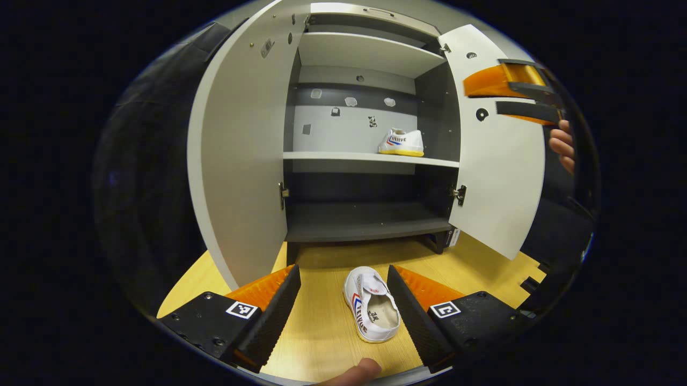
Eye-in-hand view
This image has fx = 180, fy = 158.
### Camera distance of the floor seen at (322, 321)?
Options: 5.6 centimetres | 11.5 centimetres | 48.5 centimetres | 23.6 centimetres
23.6 centimetres

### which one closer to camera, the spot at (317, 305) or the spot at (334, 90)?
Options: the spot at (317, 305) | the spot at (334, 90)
the spot at (317, 305)

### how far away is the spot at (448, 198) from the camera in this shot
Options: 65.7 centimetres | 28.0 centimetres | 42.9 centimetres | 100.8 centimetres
42.9 centimetres

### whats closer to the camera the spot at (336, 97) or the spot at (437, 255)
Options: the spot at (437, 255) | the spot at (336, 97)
the spot at (437, 255)

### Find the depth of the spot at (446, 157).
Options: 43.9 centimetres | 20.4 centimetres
43.9 centimetres

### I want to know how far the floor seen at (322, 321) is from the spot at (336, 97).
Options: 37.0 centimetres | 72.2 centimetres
72.2 centimetres

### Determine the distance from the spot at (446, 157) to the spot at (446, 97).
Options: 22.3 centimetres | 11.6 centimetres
22.3 centimetres

